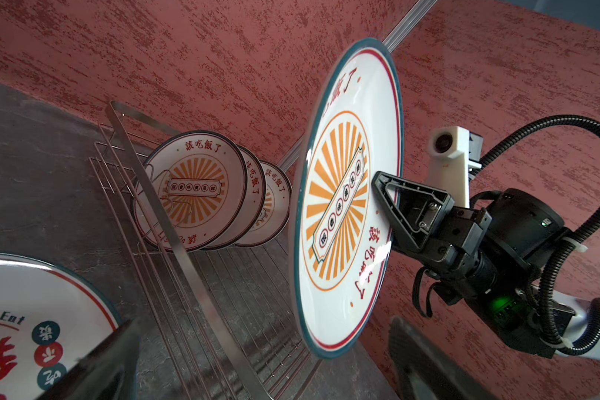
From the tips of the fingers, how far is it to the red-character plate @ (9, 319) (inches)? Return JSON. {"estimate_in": 9.0}
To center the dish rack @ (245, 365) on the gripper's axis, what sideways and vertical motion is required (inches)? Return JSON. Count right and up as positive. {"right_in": -0.5, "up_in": -4.4}
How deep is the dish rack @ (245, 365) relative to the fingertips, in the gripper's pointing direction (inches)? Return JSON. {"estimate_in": 2.1}
